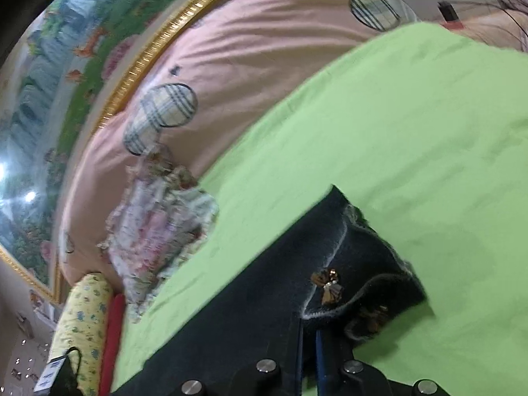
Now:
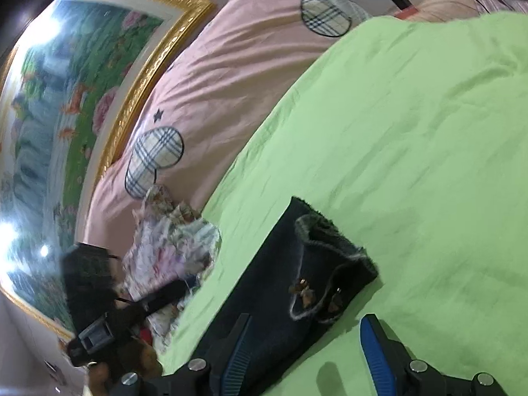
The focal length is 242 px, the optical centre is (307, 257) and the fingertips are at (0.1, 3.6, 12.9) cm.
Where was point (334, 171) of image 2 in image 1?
[373, 169]
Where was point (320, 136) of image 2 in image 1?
[354, 127]
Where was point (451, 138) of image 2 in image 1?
[513, 171]
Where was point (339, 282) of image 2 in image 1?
[380, 297]
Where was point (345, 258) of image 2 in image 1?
[395, 264]
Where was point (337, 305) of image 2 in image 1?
[378, 324]
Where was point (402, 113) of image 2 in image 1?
[458, 127]
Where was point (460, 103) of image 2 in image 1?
[523, 137]
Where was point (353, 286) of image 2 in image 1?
[394, 303]
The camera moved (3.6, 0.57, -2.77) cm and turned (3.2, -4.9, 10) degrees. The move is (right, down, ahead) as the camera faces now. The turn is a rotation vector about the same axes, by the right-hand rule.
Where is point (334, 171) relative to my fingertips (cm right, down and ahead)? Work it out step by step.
Same point in image 1: (373, 169)
Lens distortion: small
With the camera's turn undone = (373, 169) rotated by (-3.2, 4.9, -10) degrees = (379, 170)
Disparity in x = 379 − 334 = 45 px
Pixels from centre = 379 − 307 = 72 px
Depth = (focal length × move right − pixels from centre × move ahead) ÷ disparity = (242 × 3.6 − 72 × (-2.77)) ÷ 45 = (871.2 − (-199.44)) ÷ 45 = 1070.64 ÷ 45 = 23.8 cm
Right of the camera ≈ 2.8 cm
Down from the camera ≈ -8.8 cm
Offset = (right, down, depth) − fingertips = (2.8, -8.8, 23.8) − (0.1, 3.6, 12.9) = (2.7, -12.4, 10.9) cm
Between the fingers? no
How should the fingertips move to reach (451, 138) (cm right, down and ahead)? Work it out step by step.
Same point in image 1: (513, 171)
Lens distortion: too large to triangulate
Depth ≈ 12.6 cm
Right of the camera ≈ 9.7 cm
Down from the camera ≈ -7.9 cm
Offset = (right, down, depth) − fingertips = (9.7, -7.9, 12.6) − (0.1, 3.6, 12.9) = (9.6, -11.5, -0.3) cm
Between the fingers? no
